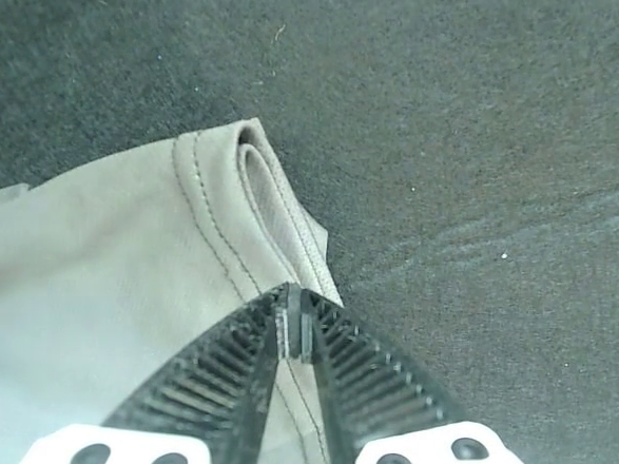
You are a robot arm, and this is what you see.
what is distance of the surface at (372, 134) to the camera 15.8 centimeters
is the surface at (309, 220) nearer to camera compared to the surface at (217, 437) nope
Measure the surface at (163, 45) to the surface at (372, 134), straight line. 7.2 centimeters
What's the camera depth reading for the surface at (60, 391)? 16.2 centimeters
